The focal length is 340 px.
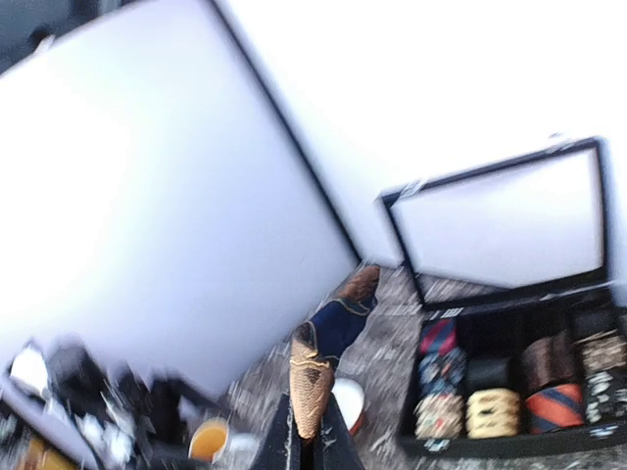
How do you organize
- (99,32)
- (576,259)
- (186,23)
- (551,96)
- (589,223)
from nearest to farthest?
(551,96)
(589,223)
(576,259)
(99,32)
(186,23)

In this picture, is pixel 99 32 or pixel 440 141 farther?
pixel 99 32

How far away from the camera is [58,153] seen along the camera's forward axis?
0.572 m

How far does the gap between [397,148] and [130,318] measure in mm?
691

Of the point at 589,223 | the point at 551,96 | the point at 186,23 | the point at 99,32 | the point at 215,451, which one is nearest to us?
the point at 551,96

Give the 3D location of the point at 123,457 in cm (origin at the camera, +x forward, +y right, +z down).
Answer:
(27.7, -19.9, 24.5)

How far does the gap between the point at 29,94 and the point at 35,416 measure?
744 millimetres

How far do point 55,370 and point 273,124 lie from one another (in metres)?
0.762

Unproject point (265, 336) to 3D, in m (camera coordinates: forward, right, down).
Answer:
(0.877, -0.107, 0.273)

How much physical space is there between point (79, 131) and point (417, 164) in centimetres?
71.8

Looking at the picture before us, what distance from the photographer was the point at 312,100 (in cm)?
73.3

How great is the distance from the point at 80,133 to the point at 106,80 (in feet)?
0.443

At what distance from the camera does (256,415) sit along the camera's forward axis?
657 mm

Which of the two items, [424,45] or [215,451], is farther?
[215,451]

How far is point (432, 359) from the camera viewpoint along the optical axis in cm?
47.3

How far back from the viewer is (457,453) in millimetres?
366

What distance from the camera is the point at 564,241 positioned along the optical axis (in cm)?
43.3

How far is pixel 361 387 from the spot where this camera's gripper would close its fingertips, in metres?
0.570

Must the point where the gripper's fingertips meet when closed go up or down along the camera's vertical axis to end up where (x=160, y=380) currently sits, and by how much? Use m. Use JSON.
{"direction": "down", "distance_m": 0.106}

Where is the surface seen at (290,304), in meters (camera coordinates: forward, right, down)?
(0.922, -0.039, 0.191)

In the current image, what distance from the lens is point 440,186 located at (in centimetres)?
45.5

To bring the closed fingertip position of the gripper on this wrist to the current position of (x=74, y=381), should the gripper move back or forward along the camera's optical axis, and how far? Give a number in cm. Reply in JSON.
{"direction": "forward", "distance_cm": 19.1}

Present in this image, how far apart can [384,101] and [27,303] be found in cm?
85.2

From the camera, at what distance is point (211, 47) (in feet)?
2.446

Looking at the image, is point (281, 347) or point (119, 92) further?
point (281, 347)

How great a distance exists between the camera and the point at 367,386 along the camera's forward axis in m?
0.593

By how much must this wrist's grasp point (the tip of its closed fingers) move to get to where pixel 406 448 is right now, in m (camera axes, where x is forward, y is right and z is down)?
(0.307, 0.146, 0.255)
